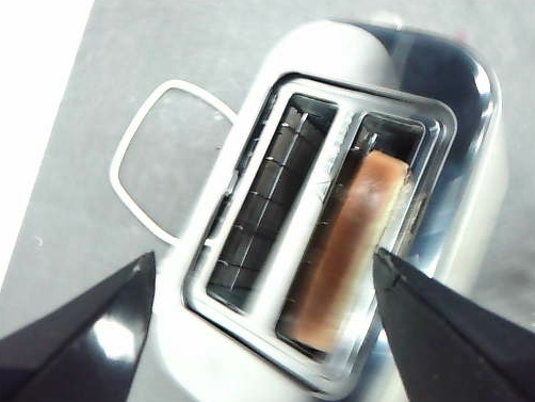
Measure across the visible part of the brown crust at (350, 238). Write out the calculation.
True size ≈ 11.1 cm
Edge pixels: (304, 344), (387, 155)
Apparent size = √((387 - 304)² + (344 - 155)²) = 206 px
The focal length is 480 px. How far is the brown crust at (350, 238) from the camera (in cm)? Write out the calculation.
Distance = focal length × true size / apparent size = 480 × 11.1 / 206 = 25.9 cm
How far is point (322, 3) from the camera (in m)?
0.535
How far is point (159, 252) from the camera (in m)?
0.555
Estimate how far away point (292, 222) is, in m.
0.292
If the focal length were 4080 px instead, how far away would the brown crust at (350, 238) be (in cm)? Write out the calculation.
Distance = focal length × true size / apparent size = 4080 × 11.1 / 206 = 219.8 cm
